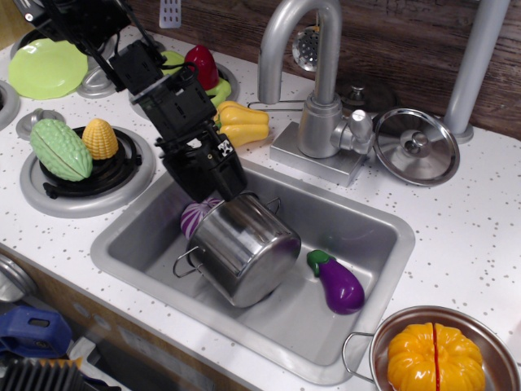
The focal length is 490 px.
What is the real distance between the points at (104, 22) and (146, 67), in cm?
4.8
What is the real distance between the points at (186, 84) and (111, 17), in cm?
8.0
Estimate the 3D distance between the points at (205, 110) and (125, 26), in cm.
9.0
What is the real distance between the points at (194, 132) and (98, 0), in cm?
12.0
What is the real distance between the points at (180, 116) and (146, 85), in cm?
3.5
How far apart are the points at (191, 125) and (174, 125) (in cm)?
1.6
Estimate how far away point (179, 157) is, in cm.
44.5
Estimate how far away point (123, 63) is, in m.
0.39
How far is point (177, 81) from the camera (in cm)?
40.5
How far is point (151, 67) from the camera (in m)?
0.39
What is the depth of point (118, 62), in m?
0.38
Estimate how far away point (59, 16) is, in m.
0.31
